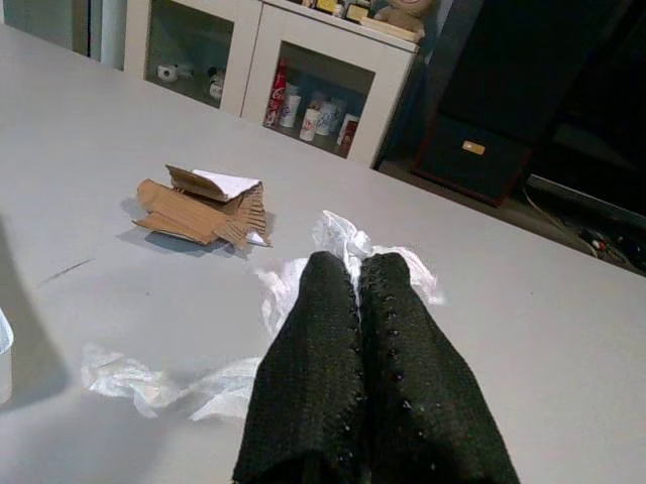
the surface at column 289, row 124 to the surface at column 145, row 320 depth separation = 33.7 in
lens-to-surface at column 372, row 250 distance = 4.3 in
less depth (the surface at column 171, row 207 vs the surface at column 208, row 347) = the surface at column 208, row 347
the surface at column 375, row 416 distance to camera = 2.4 in
